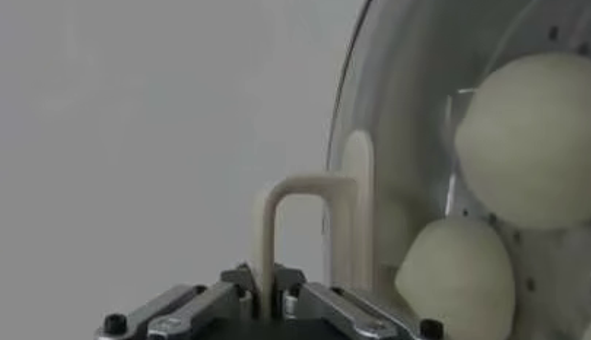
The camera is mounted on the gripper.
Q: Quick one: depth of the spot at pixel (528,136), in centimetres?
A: ~21.6 centimeters
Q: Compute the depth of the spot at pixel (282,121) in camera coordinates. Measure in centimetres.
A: ~51.9 centimeters
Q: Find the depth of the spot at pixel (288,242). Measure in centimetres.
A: ~52.0 centimeters
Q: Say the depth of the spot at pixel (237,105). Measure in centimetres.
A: ~51.2 centimeters
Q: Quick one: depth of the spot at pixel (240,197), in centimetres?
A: ~51.1 centimeters
